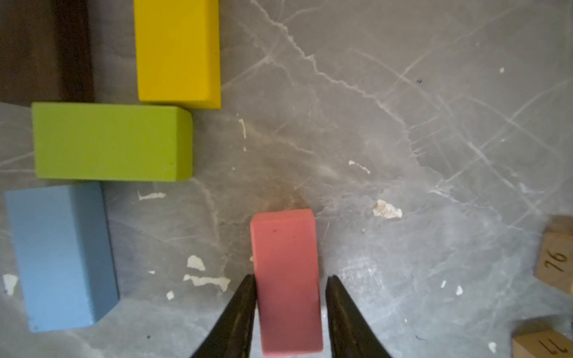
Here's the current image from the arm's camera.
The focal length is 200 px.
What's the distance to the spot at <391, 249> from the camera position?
About 0.103 metres.
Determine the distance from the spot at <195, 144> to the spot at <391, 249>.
About 0.110 metres.
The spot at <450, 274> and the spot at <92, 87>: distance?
About 0.198 metres.
